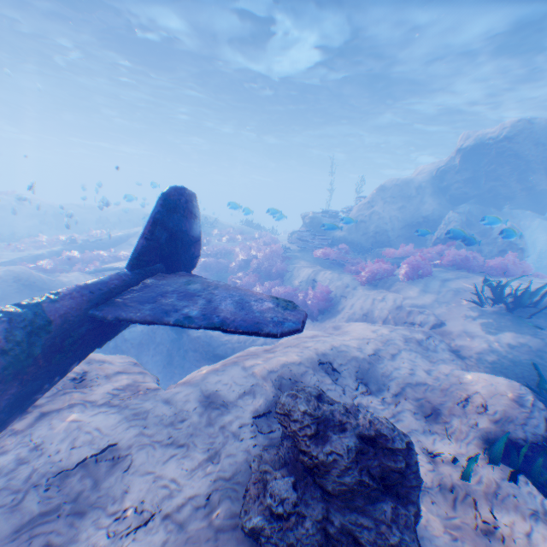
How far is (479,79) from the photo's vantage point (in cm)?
1653

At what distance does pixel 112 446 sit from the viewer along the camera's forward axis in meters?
2.94

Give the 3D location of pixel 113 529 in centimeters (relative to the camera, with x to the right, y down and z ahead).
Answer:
(-141, 225, 240)

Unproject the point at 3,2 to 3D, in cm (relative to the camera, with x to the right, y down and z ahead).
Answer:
(-1365, -1374, 1384)

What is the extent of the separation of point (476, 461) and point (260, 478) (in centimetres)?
297

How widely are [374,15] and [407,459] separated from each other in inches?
670

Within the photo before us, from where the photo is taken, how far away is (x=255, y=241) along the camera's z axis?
18734 millimetres

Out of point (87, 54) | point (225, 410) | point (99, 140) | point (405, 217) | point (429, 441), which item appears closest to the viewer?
point (225, 410)

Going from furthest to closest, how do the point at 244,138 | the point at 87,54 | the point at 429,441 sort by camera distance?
the point at 244,138 → the point at 87,54 → the point at 429,441

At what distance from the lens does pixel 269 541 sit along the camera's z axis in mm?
2082

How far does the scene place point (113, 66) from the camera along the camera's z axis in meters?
19.2

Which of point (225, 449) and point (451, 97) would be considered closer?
point (225, 449)

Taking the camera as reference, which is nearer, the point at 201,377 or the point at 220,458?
the point at 220,458

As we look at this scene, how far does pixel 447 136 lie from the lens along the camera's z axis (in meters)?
26.4

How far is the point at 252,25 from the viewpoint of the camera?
13.8 m

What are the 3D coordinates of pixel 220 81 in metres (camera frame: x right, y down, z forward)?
(-3.83, -13.98, 19.92)

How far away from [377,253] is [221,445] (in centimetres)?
1186

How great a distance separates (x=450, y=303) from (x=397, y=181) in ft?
31.5

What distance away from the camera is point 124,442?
300cm

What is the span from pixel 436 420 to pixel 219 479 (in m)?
3.54

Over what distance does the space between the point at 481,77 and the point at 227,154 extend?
33900mm

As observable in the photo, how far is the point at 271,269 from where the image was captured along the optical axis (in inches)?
537

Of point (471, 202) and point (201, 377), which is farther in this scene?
point (471, 202)
